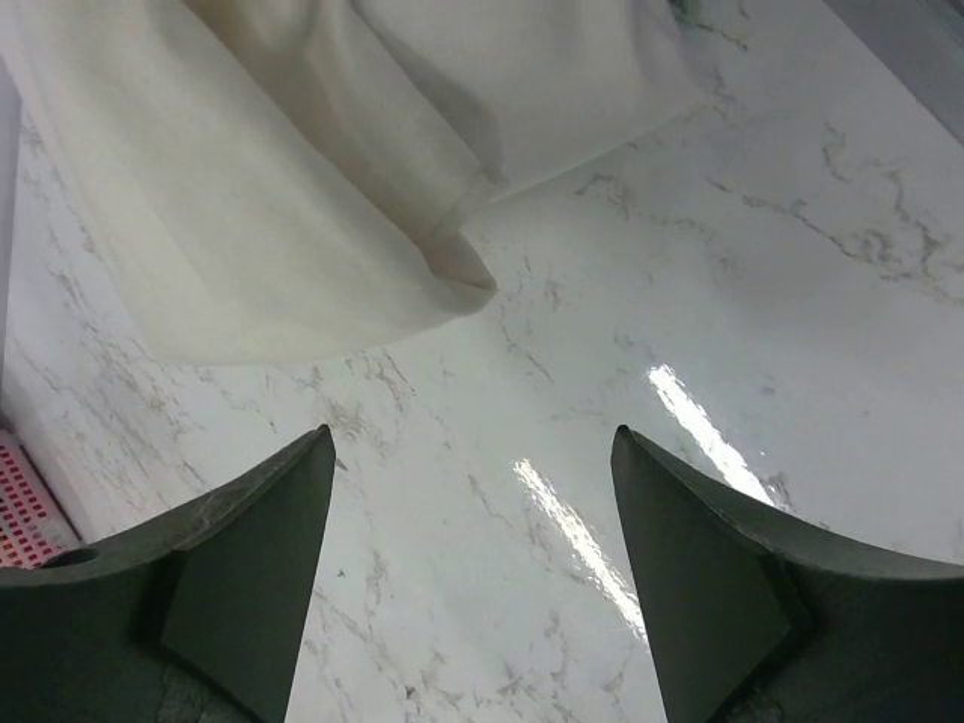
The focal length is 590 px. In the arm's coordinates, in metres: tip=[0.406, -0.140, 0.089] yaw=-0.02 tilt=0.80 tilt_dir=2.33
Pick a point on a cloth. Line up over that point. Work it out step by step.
Cloth: at (273, 192)
Spot straight below the gripper: (598, 366)
Error right in the picture ≈ -0.041 m
Error up in the picture ≈ 0.061 m
Picture right, in the arm's axes = (cos(yaw), sin(yaw)) = (cos(-0.02), sin(-0.02)) = (1.000, -0.020)
Picture up, in the arm's axes = (-sin(yaw), cos(yaw)) = (0.020, 1.000)
Move = error right × picture right + error up × picture up = -0.041 × (1.000, -0.020) + 0.061 × (0.020, 1.000) = (-0.040, 0.062) m
Target = tip + move = (0.406, -0.140) + (-0.040, 0.062) = (0.366, -0.078) m
Distance to move = √((-0.040)² + 0.062²) = 0.074 m
Lined up before the move (within 0.02 m)? 0.074 ≥ 0.02, so no
